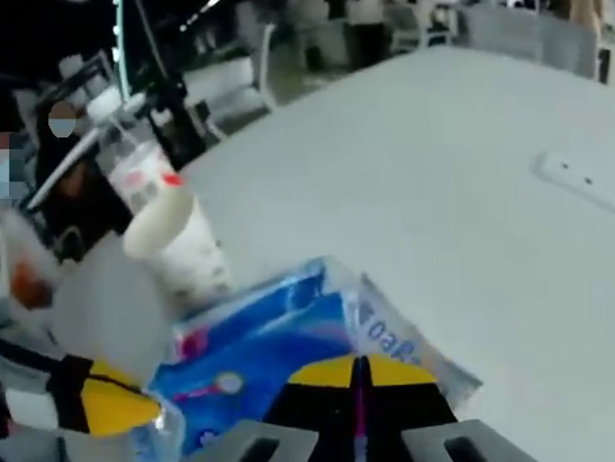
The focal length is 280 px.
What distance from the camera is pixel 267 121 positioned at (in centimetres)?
47.4

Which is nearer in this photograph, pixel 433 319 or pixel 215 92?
pixel 433 319

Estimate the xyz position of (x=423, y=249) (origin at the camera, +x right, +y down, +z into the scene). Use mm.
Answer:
(84, 13, 190)

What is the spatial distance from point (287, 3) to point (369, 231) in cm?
448.3

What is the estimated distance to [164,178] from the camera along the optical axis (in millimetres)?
208

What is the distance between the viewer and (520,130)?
0.257 meters

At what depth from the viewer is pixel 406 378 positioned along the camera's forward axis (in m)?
0.080

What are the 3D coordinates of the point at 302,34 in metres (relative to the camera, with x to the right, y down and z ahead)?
(-0.185, -2.892, 3.376)

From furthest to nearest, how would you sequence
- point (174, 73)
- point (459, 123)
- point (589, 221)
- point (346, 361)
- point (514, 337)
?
point (174, 73) → point (459, 123) → point (589, 221) → point (514, 337) → point (346, 361)

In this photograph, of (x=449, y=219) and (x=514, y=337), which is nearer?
(x=514, y=337)

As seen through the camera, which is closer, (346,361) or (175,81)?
(346,361)

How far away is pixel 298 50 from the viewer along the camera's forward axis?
3.526m

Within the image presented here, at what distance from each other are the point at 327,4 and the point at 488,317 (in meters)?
4.264

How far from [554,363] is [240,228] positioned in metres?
0.282

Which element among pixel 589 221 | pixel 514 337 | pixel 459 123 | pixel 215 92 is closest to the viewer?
pixel 514 337

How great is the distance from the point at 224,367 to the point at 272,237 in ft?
0.427

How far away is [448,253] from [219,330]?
6.53 inches

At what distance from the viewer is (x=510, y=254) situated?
0.523 ft

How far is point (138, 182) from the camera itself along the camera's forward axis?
0.627 feet

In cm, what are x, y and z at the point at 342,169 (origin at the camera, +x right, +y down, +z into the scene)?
(3.6, -6.6, 29.1)

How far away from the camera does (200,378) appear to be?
13.6 centimetres

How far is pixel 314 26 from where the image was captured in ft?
10.725
